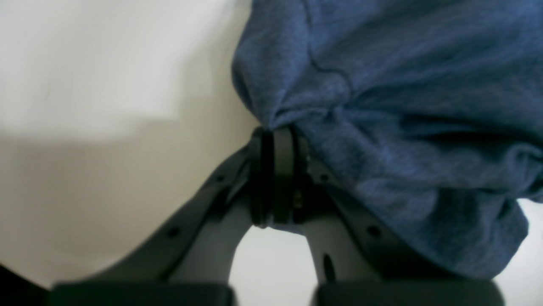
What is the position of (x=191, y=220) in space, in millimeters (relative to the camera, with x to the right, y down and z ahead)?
(-24, 18, 66)

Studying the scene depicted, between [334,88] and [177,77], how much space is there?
0.285ft

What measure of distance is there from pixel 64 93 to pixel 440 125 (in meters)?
0.207

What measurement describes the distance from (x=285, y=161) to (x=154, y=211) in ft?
0.295

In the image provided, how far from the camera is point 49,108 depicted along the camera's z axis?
0.415 feet

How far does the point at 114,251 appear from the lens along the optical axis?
13.3 centimetres

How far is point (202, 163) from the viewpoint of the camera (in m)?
0.133

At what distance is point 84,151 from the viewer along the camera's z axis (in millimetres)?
129

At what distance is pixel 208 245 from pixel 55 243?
0.129 m

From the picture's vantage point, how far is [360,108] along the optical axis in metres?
0.121

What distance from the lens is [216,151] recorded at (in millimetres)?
133

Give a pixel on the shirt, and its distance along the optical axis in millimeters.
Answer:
[403,106], 120 millimeters

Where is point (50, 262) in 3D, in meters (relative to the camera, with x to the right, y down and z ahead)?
(-0.133, 0.063, 0.133)

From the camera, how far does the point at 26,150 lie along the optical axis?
0.127 meters

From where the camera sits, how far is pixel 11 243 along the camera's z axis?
13.2cm
